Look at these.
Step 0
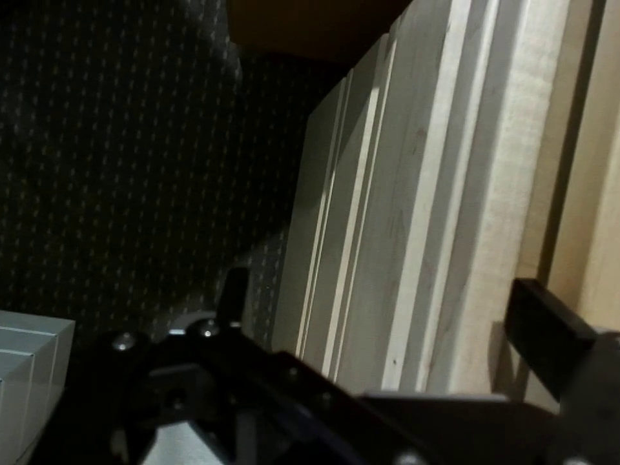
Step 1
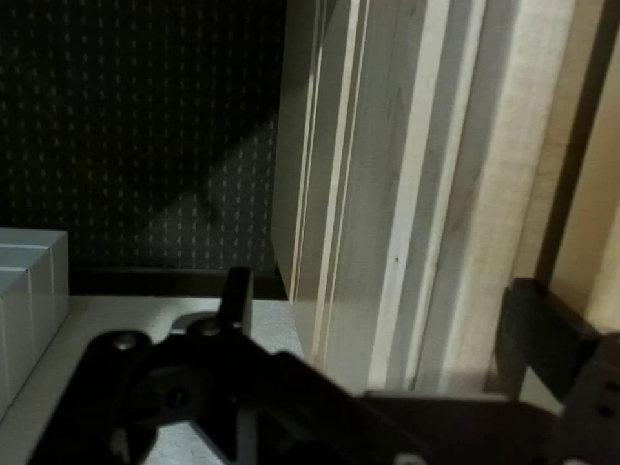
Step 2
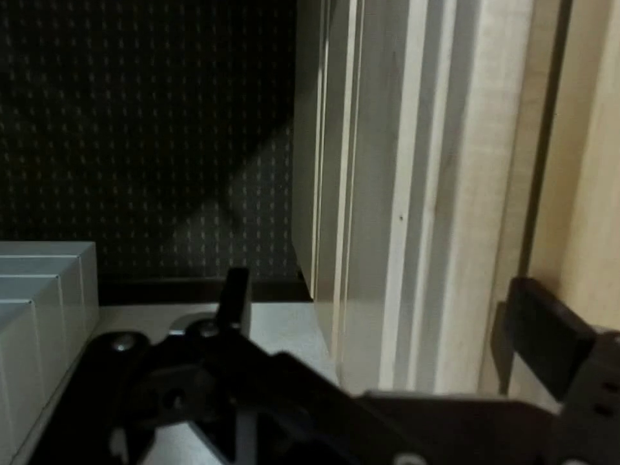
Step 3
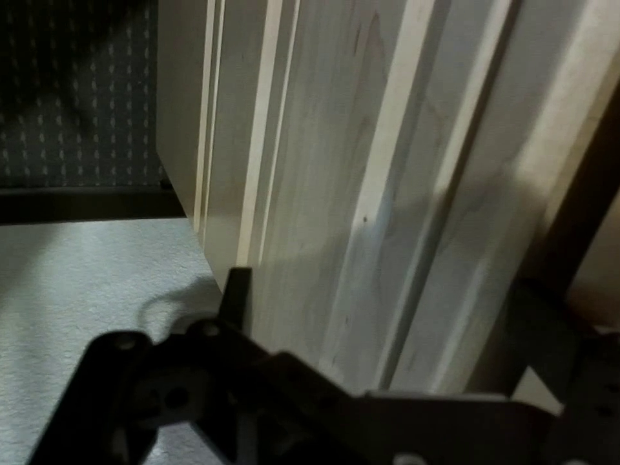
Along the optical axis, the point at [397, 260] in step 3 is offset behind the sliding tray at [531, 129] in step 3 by 59mm.
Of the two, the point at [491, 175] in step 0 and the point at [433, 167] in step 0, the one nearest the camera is the point at [491, 175] in step 0.
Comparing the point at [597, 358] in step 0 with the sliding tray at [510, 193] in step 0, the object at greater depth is the sliding tray at [510, 193] in step 0.
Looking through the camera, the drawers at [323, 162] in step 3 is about 237mm away.
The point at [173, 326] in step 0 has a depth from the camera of 866mm.
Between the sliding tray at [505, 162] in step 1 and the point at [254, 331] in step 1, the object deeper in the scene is the point at [254, 331] in step 1.
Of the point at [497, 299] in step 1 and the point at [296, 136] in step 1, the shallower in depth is the point at [497, 299] in step 1.
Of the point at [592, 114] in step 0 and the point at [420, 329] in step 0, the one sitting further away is the point at [420, 329] in step 0.
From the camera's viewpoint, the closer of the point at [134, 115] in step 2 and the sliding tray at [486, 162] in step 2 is the sliding tray at [486, 162] in step 2.
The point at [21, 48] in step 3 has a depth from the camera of 650mm.
